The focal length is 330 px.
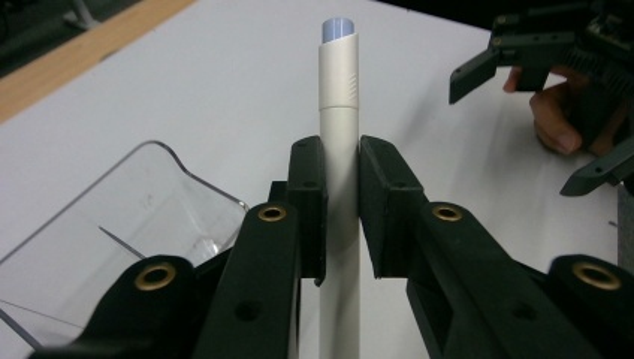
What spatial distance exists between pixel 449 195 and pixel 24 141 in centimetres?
37.4

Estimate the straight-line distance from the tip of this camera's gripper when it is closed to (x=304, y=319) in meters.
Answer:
0.121

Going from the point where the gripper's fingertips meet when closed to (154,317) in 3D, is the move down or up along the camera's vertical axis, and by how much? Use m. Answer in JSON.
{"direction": "down", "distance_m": 0.018}

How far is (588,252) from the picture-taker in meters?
0.232

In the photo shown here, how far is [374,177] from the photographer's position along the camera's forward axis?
79 millimetres

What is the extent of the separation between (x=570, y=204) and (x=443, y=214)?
0.842 feet

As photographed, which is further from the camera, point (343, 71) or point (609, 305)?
point (343, 71)

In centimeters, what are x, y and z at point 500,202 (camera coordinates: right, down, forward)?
(14.5, 1.8, 25.7)

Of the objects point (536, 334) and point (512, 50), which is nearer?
point (536, 334)

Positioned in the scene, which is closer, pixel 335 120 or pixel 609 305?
pixel 609 305

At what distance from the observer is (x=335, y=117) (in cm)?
9.2

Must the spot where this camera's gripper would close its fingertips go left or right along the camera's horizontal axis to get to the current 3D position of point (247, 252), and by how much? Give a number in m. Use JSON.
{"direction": "left", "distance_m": 0.022}

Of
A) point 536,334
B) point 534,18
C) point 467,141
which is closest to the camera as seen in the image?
point 536,334

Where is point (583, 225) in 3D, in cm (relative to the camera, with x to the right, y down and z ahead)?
(20.2, 3.4, 24.4)

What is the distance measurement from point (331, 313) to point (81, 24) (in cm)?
190.6

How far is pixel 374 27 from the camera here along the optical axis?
1.324 ft

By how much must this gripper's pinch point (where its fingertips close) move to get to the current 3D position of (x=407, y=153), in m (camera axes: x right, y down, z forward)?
(0.070, -0.025, 0.175)

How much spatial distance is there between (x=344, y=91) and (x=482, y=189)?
0.711 feet

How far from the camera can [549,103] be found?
0.256 metres

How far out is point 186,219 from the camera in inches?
8.23

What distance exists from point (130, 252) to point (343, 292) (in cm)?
13.8

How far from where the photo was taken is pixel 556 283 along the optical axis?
53mm

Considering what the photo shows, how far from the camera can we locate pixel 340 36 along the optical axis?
0.302 ft

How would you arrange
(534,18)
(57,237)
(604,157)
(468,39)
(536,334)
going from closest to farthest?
(536,334) → (57,237) → (604,157) → (534,18) → (468,39)

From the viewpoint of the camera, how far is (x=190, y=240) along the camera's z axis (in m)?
0.234

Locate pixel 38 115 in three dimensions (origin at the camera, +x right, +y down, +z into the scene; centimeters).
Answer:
(-26.6, -6.1, 30.7)

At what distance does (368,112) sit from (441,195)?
0.352 ft
